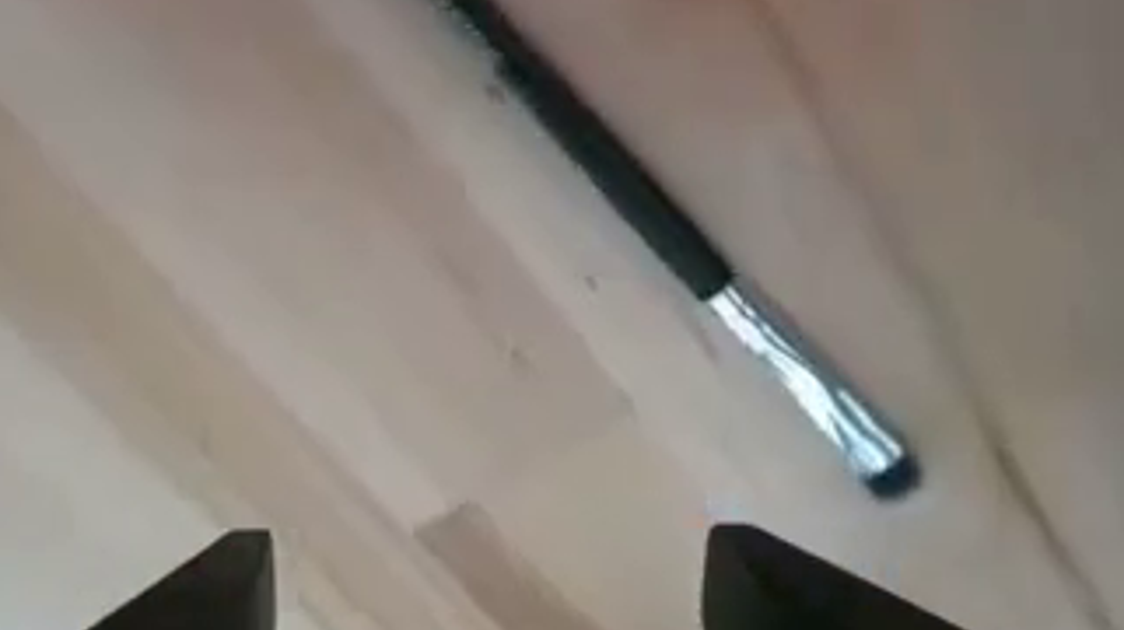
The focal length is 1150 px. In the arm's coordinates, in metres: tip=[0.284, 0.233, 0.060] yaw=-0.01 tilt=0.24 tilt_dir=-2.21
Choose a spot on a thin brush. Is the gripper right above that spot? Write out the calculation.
Thin brush: pixel (593, 141)
Spot straight below the gripper: (545, 291)
Offset right in the picture ≈ 0.005 m
Offset up in the picture ≈ 0.022 m
Picture right, in the arm's axes = (cos(yaw), sin(yaw)) = (cos(-0.01), sin(-0.01)) = (1.000, -0.010)
Picture up, in the arm's axes = (-sin(yaw), cos(yaw)) = (0.010, 1.000)
Move = offset right * picture right + offset up * picture up = 0.005 * (1.000, -0.010) + 0.022 * (0.010, 1.000) = (0.005, 0.022) m
Goal = tip + move = (0.284, 0.233) + (0.005, 0.022) = (0.289, 0.255) m
Distance to move = sqrt(0.005^2 + 0.022^2) = 0.023 m
Lined up (within 0.02 m)? 0.023 >= 0.02, so no
